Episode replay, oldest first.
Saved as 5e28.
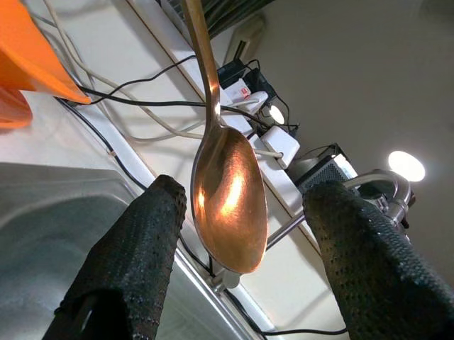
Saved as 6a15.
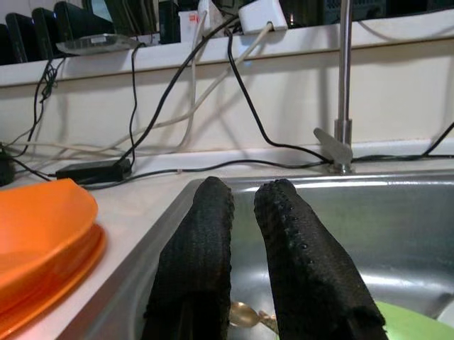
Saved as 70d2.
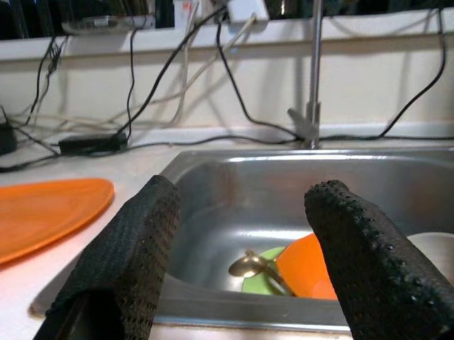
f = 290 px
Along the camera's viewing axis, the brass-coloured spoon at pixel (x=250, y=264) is 0.48 m out.
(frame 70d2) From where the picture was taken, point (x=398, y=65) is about 0.56 m away.
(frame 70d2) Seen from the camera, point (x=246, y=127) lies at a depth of 0.64 m.
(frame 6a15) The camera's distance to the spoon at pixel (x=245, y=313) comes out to 0.40 m.
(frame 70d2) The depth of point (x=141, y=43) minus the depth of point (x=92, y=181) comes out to 0.16 m.
